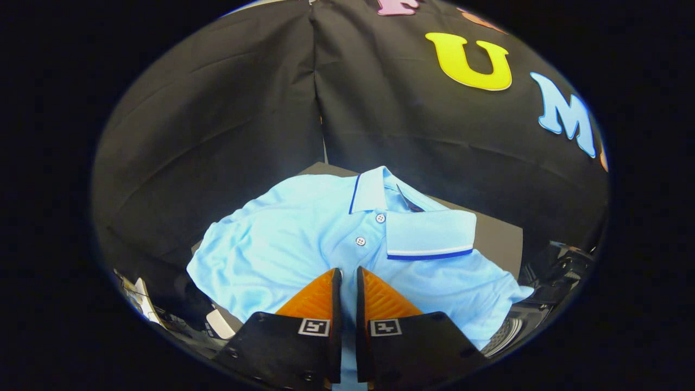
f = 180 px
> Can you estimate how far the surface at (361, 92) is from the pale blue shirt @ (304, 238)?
Around 644 mm.
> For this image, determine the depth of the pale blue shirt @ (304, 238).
Around 182 mm.
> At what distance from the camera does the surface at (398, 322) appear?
Close to 65 mm.
